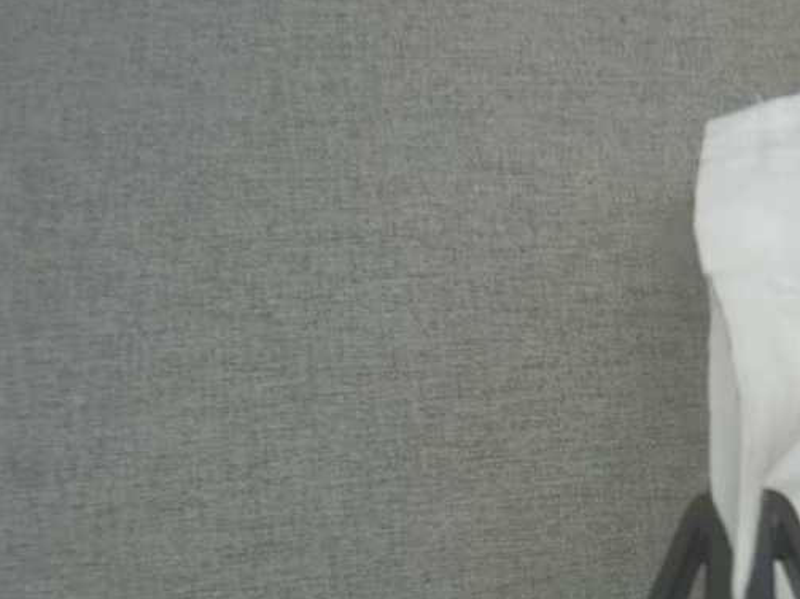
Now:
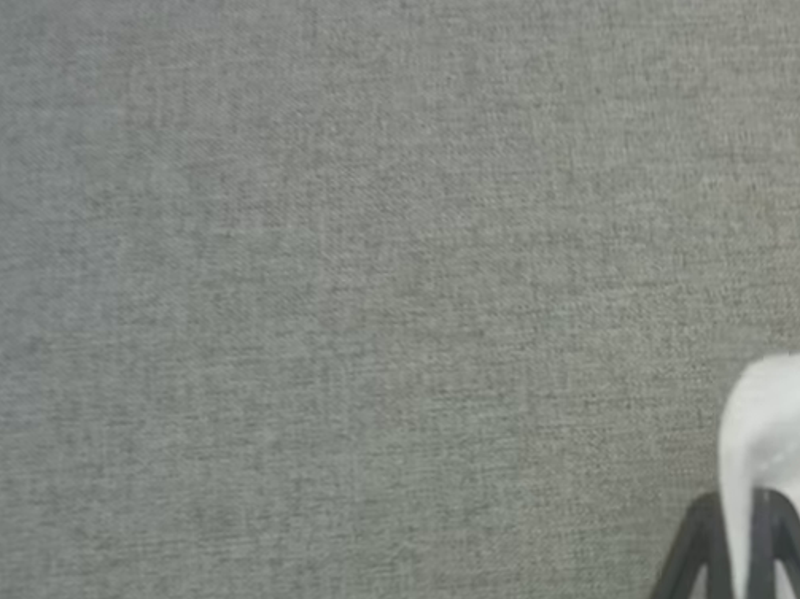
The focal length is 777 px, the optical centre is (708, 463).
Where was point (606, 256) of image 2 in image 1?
[385, 251]
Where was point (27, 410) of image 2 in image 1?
out of view
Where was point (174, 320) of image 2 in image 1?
[1, 300]
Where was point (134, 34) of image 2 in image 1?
out of view
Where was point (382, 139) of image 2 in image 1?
[194, 149]
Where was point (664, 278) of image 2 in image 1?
[435, 270]
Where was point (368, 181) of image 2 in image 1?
[179, 185]
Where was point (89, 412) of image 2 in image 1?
out of view
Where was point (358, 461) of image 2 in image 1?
[156, 421]
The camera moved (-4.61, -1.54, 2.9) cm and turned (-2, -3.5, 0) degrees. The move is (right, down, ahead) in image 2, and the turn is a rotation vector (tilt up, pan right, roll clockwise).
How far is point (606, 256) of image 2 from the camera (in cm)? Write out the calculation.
Match in image 1: (385, 251)
Lens distortion: small
Without the rotation = (385, 251) rotated by (2, 3.5, 0) degrees = (436, 227)
Disparity in x = 436 - 606 = -170 px
Pixels from centre = 436 - 708 = -272 px
Depth = (focal length * move right - pixels from centre * move ahead) / disparity = (777 * (-4.61) - (-272) * 2.9) / (-170) = (-3581.97 - (-788.8)) / (-170) = -2793.17 / (-170) = 16.4 cm
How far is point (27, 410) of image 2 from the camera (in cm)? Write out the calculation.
Match in image 1: out of view, so can't triangulate
Depth by eye: about 14.9 cm
